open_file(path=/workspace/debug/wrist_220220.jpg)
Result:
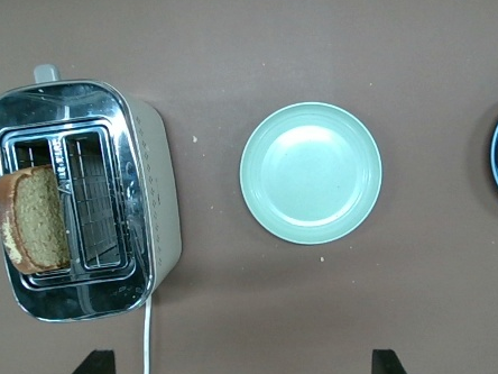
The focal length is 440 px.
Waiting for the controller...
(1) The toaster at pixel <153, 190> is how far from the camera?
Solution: 49.2 cm
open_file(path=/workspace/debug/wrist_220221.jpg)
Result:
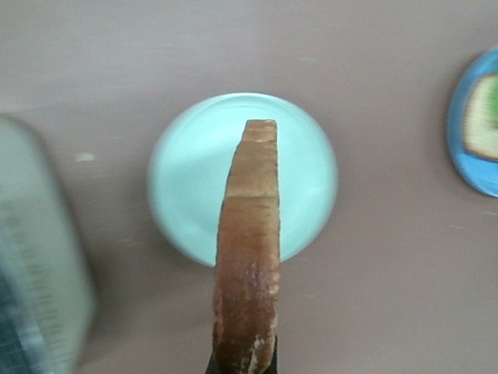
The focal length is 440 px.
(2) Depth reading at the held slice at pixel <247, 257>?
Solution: 12.2 cm
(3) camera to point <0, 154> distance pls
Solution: 35.8 cm
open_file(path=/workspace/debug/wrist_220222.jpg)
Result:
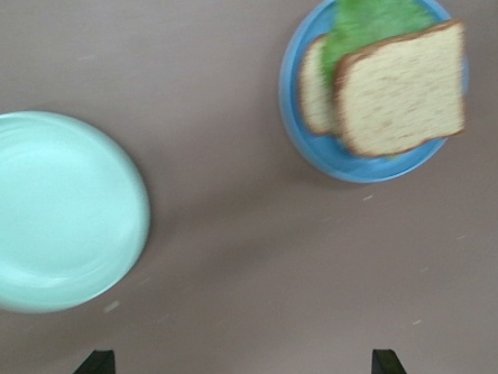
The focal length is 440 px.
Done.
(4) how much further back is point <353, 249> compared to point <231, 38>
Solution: 8.1 cm
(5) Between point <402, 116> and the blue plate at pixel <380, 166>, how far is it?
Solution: 7.3 cm
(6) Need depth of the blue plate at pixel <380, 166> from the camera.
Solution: 47.6 cm
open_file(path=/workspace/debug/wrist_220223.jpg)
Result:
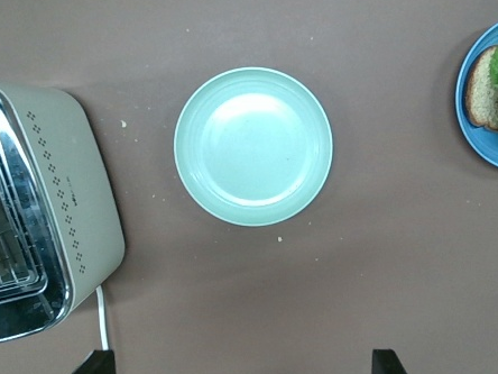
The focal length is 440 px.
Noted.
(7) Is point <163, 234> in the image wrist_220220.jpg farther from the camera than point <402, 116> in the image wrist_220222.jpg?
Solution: yes
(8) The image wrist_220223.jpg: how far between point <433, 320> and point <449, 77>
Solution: 33.4 cm
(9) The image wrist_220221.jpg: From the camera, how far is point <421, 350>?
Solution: 58.6 cm
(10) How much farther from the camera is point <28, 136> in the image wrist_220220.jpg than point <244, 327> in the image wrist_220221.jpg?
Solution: 32.9 cm
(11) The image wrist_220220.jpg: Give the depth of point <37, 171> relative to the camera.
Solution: 45.1 cm
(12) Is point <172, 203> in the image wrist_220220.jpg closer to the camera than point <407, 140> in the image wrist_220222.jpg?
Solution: no
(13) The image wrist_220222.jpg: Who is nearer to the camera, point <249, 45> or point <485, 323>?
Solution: point <249, 45>
